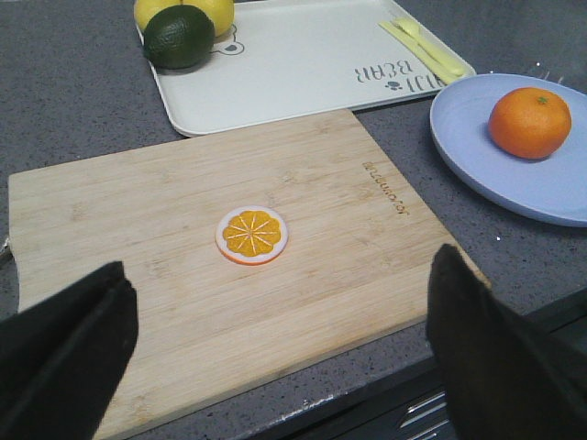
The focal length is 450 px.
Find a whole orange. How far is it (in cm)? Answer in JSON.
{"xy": [528, 124], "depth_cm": 43.0}
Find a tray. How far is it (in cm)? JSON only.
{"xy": [294, 59], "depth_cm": 56.6}
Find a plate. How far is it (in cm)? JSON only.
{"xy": [545, 190], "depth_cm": 43.5}
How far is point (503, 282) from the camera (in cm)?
36.4
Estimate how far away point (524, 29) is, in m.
0.67
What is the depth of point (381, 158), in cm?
43.2
